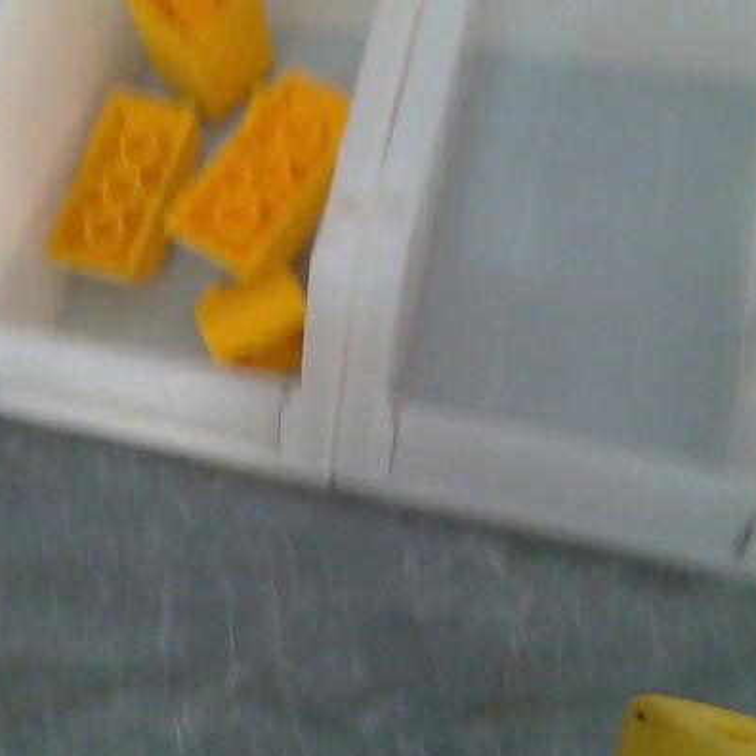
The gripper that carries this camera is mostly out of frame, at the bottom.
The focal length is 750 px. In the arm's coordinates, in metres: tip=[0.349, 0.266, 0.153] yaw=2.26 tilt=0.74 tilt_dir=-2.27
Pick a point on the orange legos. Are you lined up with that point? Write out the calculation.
Orange legos: pixel (230, 172)
Spot straight below the gripper: (371, 690)
Gap right in the picture: about -0.035 m
Gap up in the picture: about 0.152 m
Picture right, in the arm's axes = (cos(yaw), sin(yaw)) = (cos(2.26), sin(2.26)) = (-0.636, 0.772)
Picture up, in the arm's axes = (-sin(yaw), cos(yaw)) = (-0.772, -0.636)
Move = gap right * picture right + gap up * picture up = -0.035 * (-0.636, 0.772) + 0.152 * (-0.772, -0.636) = (-0.095, -0.124) m
Goal = tip + move = (0.349, 0.266) + (-0.095, -0.124) = (0.254, 0.142) m
Distance to move = sqrt((-0.095)^2 + (-0.124)^2) = 0.156 m
Lined up (within 0.02 m)? 0.156 >= 0.02, so no
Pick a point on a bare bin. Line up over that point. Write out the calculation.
Bare bin: pixel (592, 249)
Spot straight below the gripper: (371, 690)
Gap right in the picture: about 0.077 m
Gap up in the picture: about 0.137 m
Picture right, in the arm's axes = (cos(yaw), sin(yaw)) = (cos(2.26), sin(2.26)) = (-0.636, 0.772)
Picture up, in the arm's axes = (-sin(yaw), cos(yaw)) = (-0.772, -0.636)
Move = gap right * picture right + gap up * picture up = 0.077 * (-0.636, 0.772) + 0.137 * (-0.772, -0.636) = (-0.155, -0.028) m
Goal = tip + move = (0.349, 0.266) + (-0.155, -0.028) = (0.194, 0.238) m
Distance to move = sqrt((-0.155)^2 + (-0.028)^2) = 0.158 m
Already lined up (within 0.02 m)? 0.158 >= 0.02, so no
